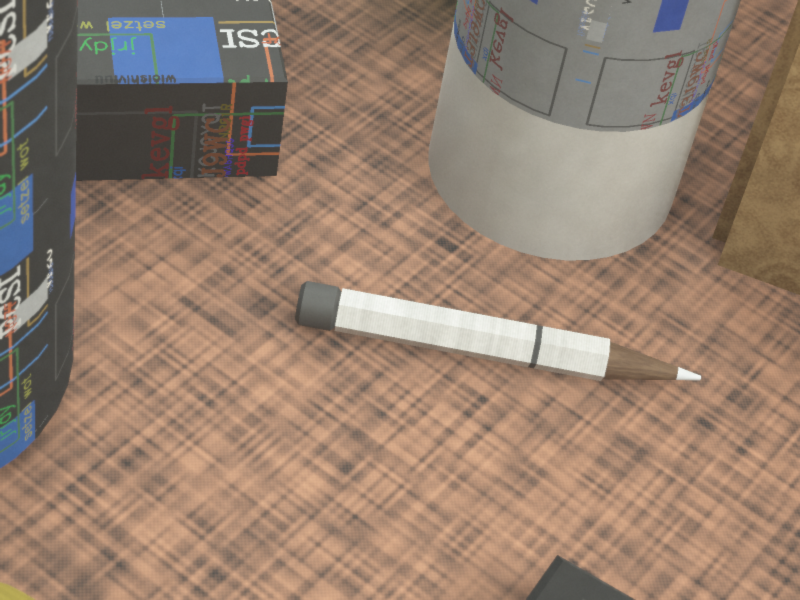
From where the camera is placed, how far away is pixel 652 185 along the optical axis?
1.388 ft

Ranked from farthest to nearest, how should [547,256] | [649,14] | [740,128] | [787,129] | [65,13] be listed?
[740,128] → [547,256] → [787,129] → [649,14] → [65,13]

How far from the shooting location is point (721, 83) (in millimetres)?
484

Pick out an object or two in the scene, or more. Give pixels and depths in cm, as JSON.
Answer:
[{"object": "pencil", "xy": [476, 335], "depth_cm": 40.1}]

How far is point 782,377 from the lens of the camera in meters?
0.416

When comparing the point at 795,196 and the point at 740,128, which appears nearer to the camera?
the point at 795,196

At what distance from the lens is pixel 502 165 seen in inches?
16.44

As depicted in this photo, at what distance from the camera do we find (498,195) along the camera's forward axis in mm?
424

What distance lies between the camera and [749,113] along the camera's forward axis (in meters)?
0.477

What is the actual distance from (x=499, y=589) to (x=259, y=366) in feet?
0.236

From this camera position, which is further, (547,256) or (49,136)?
(547,256)

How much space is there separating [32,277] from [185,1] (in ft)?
0.377

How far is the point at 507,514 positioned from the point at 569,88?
0.297ft

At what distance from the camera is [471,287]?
0.422m

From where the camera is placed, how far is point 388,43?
18.78 inches

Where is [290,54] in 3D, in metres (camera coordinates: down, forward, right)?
(-0.061, 0.469, -0.027)

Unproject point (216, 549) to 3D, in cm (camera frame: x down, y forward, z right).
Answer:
(4.8, 36.5, -3.6)

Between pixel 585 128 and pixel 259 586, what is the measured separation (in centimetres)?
12.1
